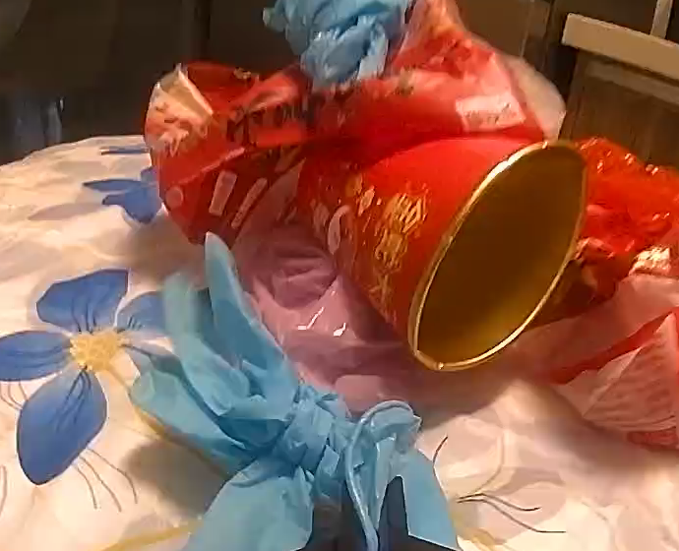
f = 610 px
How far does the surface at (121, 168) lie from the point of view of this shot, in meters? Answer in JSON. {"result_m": 0.388}
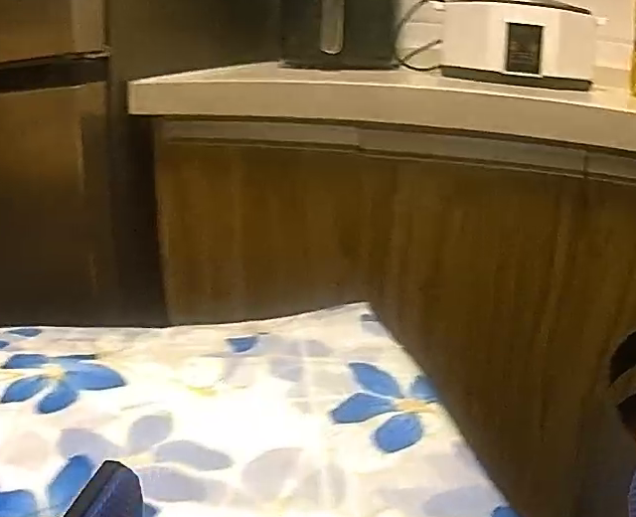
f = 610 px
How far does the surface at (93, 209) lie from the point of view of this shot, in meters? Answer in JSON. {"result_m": 0.830}
